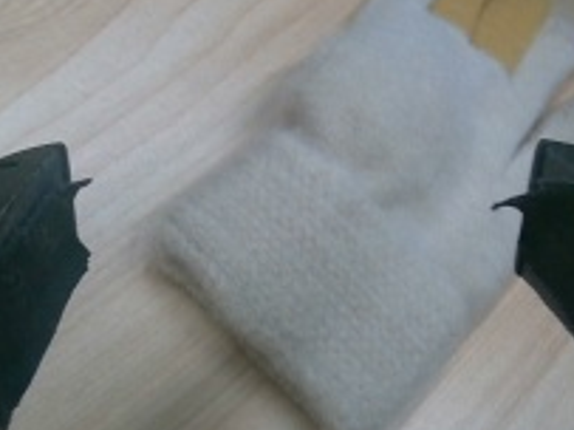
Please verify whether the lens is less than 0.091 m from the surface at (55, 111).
no
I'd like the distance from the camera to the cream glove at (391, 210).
172 mm
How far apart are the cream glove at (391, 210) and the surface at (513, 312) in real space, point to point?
53 mm
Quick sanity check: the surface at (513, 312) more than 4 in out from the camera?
yes
